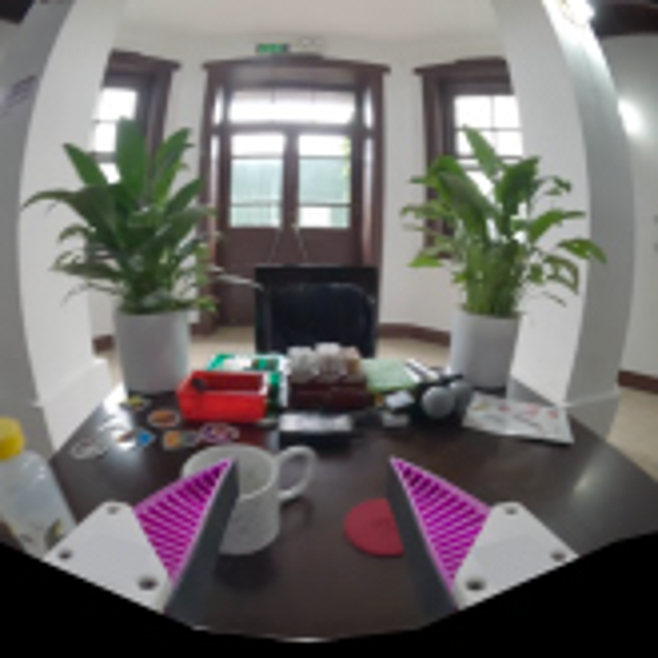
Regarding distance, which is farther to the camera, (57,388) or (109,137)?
(109,137)

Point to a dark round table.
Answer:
(340, 568)

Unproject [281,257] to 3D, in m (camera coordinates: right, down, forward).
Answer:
(-0.508, -0.773, 3.674)

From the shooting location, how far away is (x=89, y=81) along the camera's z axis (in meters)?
0.955

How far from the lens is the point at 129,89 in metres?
2.536

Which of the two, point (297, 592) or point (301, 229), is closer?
point (297, 592)

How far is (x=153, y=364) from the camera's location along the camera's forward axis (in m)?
0.593

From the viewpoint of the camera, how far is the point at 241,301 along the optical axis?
3675 millimetres

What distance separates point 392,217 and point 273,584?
11.360 ft

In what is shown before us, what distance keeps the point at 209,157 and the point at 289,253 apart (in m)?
1.336

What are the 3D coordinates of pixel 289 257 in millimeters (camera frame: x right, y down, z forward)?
(-423, -772, 3682)

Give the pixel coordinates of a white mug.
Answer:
(261, 488)

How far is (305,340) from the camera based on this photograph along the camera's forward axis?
1125 mm

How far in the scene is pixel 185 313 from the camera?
62.1cm

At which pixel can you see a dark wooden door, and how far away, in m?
(293, 153), 3.384 m

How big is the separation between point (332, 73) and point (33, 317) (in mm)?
3518

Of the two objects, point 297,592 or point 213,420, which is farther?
point 213,420

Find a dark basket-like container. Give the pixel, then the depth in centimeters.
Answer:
(329,380), 62.9 centimeters

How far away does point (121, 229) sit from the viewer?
48.9cm

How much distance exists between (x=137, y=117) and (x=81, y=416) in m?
3.198

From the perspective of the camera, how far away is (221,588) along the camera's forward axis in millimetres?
235
